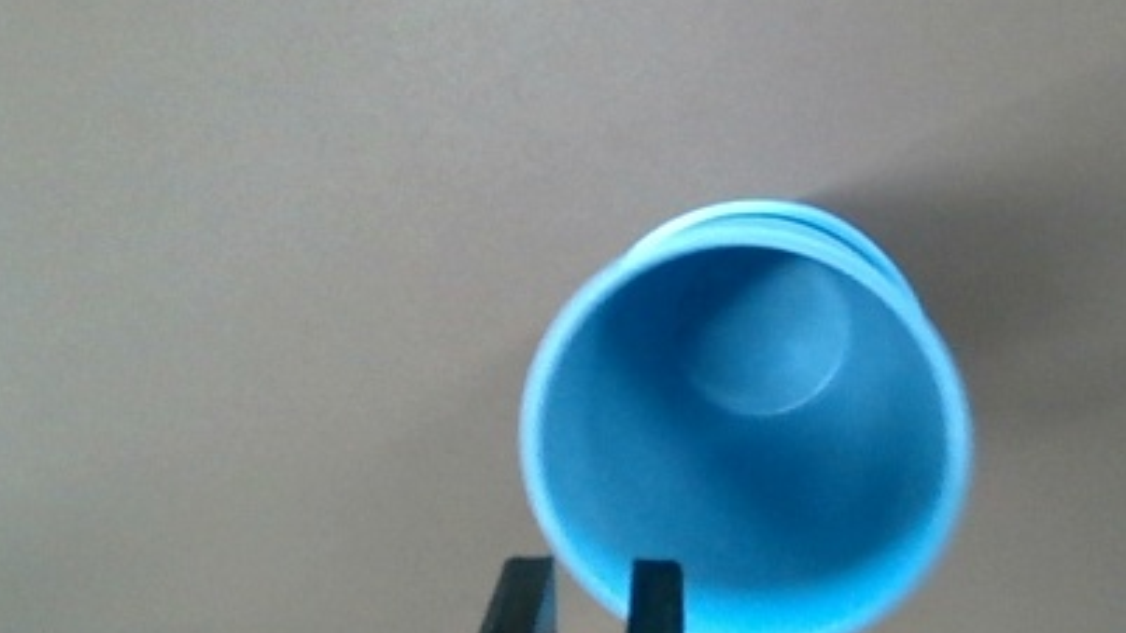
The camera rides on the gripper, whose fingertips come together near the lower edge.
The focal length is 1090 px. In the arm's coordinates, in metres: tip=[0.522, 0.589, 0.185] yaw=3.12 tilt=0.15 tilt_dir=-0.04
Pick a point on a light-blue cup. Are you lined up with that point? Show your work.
Light-blue cup: at (746, 399)
Going straight down, the gripper lands at: (714, 363)
Gap right in the picture ≈ 0.010 m
Gap up in the picture ≈ -0.011 m
Picture right, in the arm's axes = (cos(yaw), sin(yaw)) = (cos(3.12), sin(3.12)) = (-1.000, 0.022)
Picture up, in the arm's axes = (-sin(yaw), cos(yaw)) = (-0.022, -1.000)
Move = gap right × picture right + gap up × picture up = 0.010 × (-1.000, 0.022) + (-0.011) × (-0.022, -1.000) = (-0.010, 0.011) m
Goal = tip + move = (0.522, 0.589) + (-0.010, 0.011) = (0.512, 0.600) m
Distance to move = √((-0.010)² + 0.011²) = 0.015 m
Lined up (within 0.02 m)? 0.015 < 0.02, so yes
